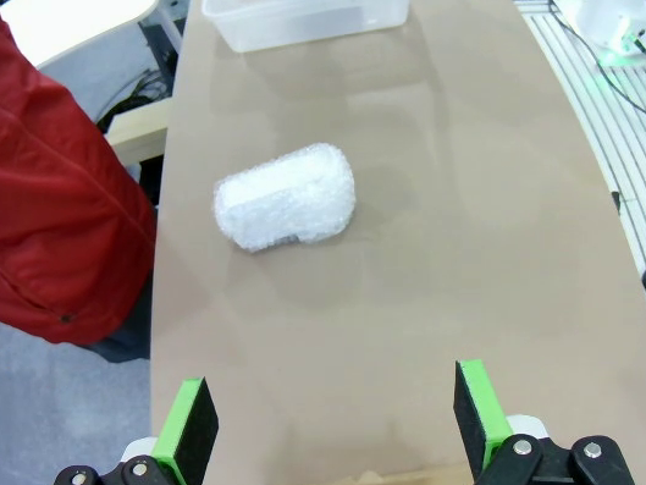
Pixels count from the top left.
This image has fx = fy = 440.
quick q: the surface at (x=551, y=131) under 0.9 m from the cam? yes
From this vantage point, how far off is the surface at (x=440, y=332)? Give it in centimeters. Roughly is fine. 46 cm
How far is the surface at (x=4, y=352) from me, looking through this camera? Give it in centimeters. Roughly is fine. 162 cm
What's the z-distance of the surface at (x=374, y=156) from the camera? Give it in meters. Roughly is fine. 0.56 m
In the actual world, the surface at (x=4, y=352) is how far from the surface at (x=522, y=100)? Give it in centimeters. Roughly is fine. 216 cm
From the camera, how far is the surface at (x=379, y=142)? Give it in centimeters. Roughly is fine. 57 cm
